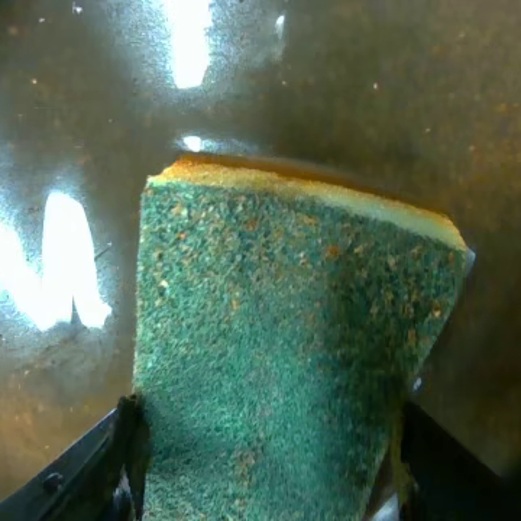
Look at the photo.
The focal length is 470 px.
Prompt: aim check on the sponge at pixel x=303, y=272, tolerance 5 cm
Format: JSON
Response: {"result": true}

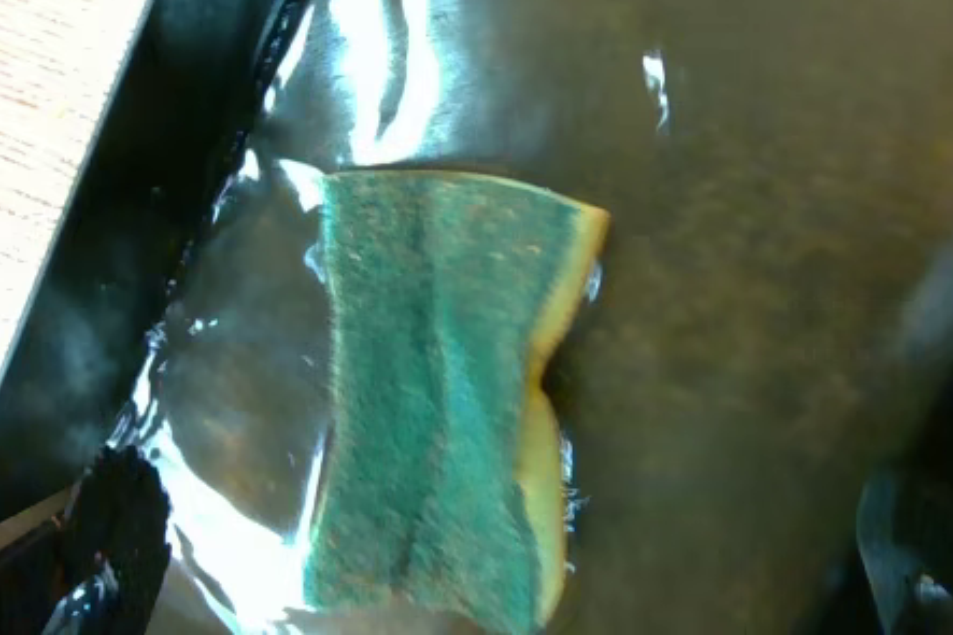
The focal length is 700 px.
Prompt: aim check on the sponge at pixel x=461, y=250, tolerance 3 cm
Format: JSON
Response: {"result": true}

